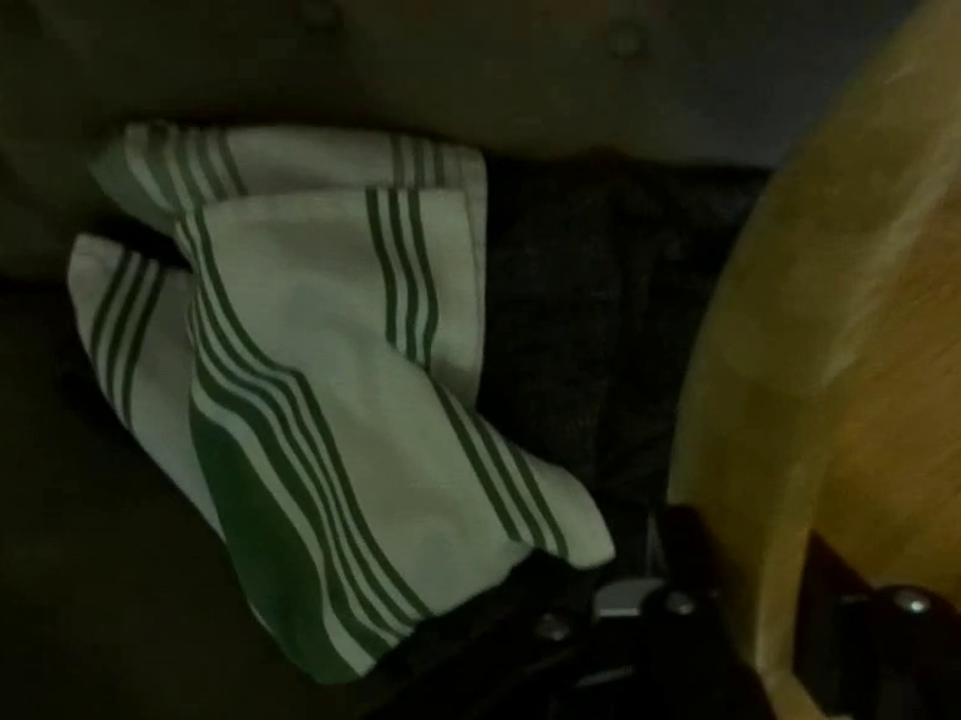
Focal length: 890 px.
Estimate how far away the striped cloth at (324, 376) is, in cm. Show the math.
Real span ~ 29.7 cm
Edges: (241, 129), (411, 631)
Apparent span = sqrt((411 - 241)**2 + (631 - 129)**2) = 530 px
Distance = focal length * real span / apparent span = 890 * 29.7 / 530 = 49.9 cm
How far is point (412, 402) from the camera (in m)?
0.51
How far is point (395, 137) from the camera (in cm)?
51.0
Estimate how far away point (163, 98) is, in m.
0.51
